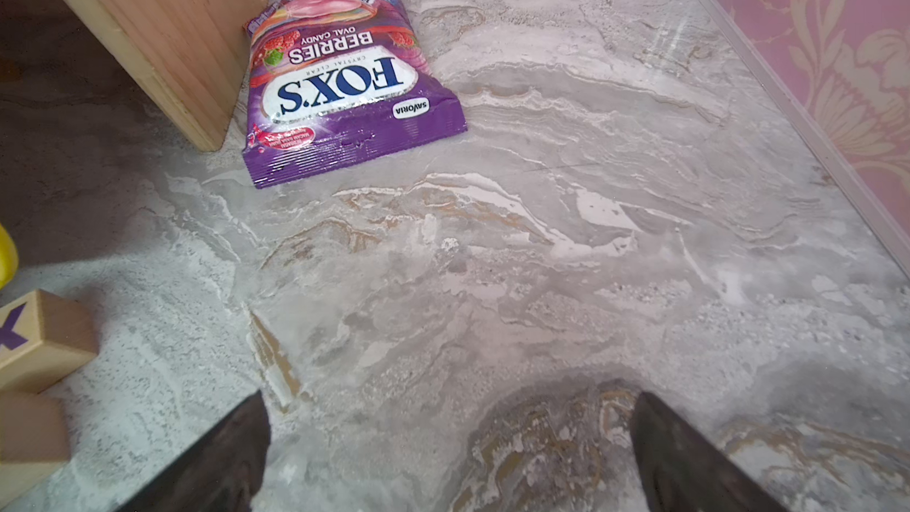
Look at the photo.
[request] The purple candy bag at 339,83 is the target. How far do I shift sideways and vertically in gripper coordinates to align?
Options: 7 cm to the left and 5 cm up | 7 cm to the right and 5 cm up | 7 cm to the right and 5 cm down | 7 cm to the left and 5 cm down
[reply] 7 cm to the left and 5 cm up
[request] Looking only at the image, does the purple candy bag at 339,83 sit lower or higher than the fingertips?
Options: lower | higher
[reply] higher
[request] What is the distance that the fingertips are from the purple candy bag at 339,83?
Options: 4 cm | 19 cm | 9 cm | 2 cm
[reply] 19 cm
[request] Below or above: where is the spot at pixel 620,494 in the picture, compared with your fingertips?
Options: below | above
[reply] below
